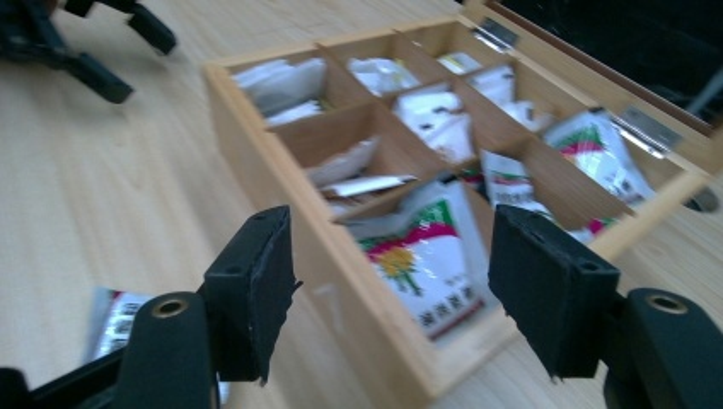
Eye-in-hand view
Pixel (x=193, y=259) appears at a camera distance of 226mm.
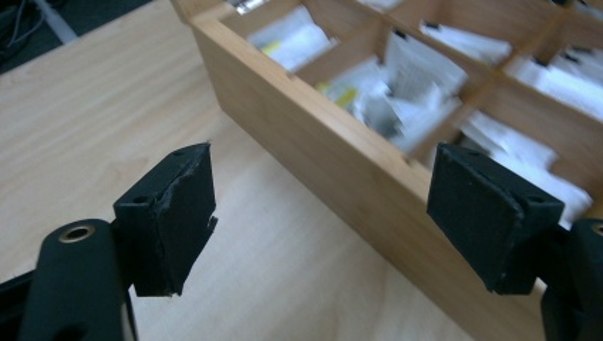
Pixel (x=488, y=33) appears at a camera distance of 198mm.
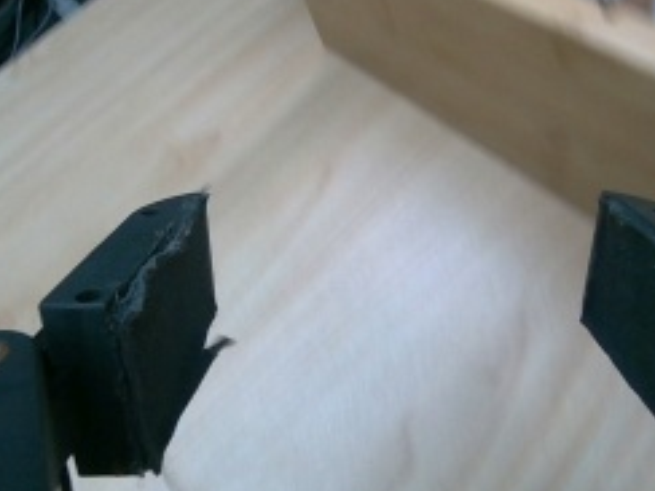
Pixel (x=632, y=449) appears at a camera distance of 153mm.
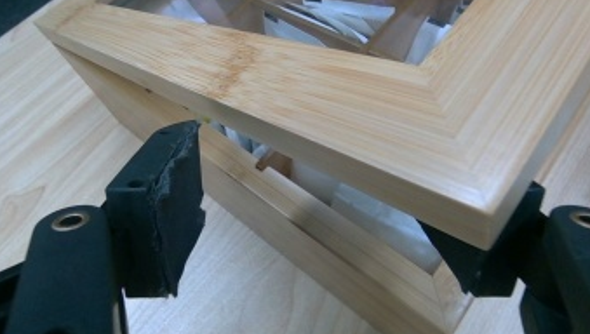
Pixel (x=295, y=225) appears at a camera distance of 129mm.
